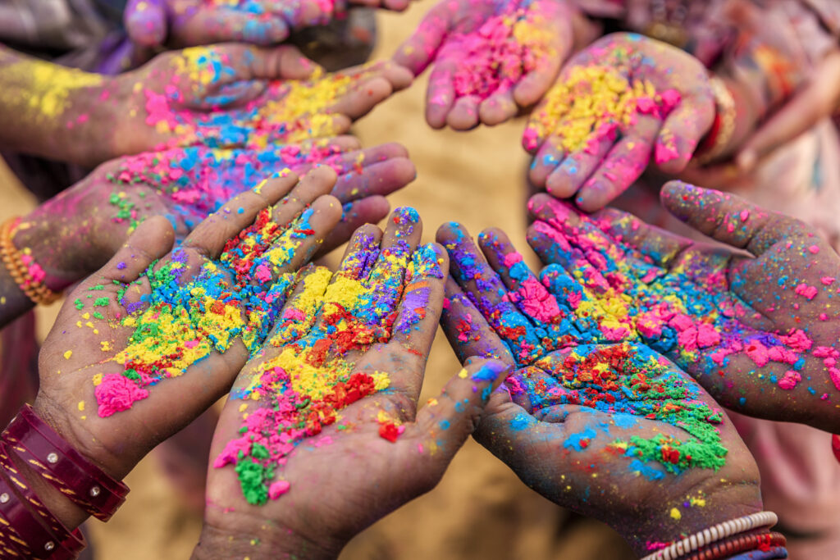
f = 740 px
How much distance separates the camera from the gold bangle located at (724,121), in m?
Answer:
0.47 m.
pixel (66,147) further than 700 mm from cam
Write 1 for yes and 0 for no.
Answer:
0
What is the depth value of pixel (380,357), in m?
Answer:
0.33 m.
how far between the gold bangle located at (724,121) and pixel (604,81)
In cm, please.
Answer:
8 cm.
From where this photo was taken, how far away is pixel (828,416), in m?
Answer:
0.34 m.
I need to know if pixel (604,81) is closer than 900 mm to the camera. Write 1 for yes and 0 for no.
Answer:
1
